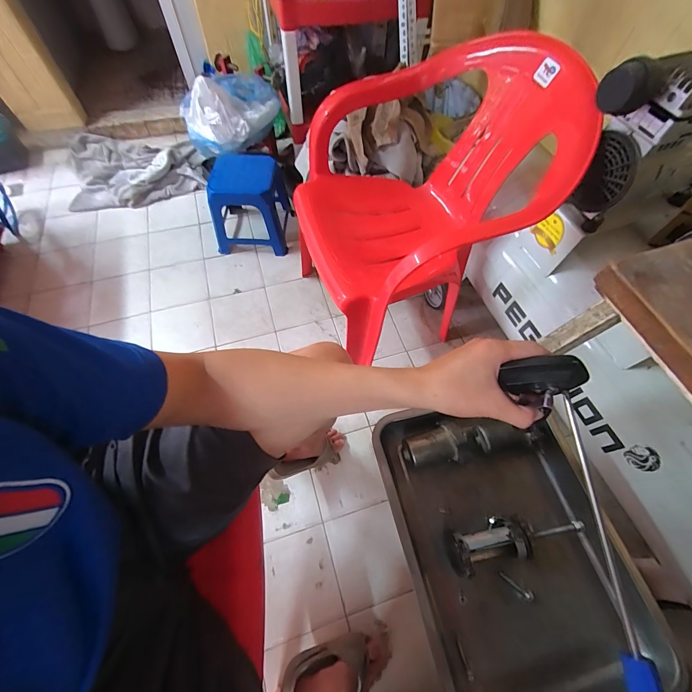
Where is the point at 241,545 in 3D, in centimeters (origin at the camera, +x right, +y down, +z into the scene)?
(-15.4, 29.2, 47.2)

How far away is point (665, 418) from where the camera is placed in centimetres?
53.4

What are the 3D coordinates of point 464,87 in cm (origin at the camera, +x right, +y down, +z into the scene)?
(40.8, -88.8, 110.8)

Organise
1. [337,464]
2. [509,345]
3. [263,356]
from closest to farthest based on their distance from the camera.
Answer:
[509,345] → [263,356] → [337,464]

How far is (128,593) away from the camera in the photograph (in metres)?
0.358

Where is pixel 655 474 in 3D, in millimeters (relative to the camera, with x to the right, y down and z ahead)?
(544, 225, 567)

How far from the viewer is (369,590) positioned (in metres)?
0.761

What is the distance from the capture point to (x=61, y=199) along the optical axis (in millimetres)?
1241

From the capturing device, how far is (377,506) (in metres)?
0.842

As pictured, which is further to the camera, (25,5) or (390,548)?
(25,5)

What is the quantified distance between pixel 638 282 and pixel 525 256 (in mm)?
560

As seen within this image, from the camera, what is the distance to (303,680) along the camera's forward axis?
0.593m

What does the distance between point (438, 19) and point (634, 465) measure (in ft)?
3.282

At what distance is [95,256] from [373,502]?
1272 millimetres

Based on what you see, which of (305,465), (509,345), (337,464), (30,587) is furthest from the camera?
(337,464)

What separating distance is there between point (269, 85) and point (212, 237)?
548mm

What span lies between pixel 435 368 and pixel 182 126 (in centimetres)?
166.8

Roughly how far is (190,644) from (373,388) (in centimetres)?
36.0

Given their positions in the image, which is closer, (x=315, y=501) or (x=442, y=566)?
(x=442, y=566)

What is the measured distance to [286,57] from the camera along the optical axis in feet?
3.571

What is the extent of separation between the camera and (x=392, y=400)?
12.52 inches

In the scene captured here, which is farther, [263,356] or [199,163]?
[199,163]

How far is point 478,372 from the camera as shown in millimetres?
309
